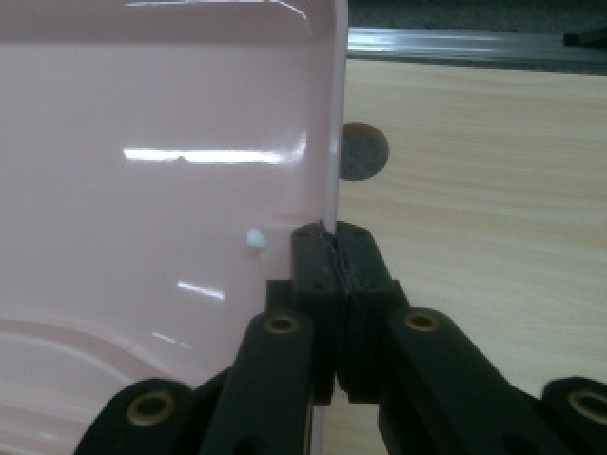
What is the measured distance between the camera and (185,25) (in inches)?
6.34

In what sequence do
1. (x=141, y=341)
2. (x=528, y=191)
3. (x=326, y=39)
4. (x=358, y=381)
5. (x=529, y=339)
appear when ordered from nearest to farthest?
1. (x=358, y=381)
2. (x=326, y=39)
3. (x=141, y=341)
4. (x=529, y=339)
5. (x=528, y=191)

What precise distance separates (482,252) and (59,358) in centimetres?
24.2

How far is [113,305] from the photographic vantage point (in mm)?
171

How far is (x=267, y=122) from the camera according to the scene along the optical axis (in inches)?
6.38

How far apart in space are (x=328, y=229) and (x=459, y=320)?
182 millimetres

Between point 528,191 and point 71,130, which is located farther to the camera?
point 528,191

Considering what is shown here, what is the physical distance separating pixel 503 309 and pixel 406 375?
222 mm

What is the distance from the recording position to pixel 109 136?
6.89 inches

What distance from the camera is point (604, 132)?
288 mm

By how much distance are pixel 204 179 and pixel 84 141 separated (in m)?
0.059

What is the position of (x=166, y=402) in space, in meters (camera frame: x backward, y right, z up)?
(-0.056, -0.019, -0.024)

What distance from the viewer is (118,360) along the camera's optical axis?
0.544ft

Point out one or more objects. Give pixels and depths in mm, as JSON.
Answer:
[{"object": "small white nub", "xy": [255, 240], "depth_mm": 162}]

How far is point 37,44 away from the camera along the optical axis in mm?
177

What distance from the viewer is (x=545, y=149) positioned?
0.288 meters

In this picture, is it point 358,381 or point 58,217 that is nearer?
point 358,381

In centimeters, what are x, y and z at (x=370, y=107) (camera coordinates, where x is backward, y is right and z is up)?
(-31.3, 5.0, 9.0)
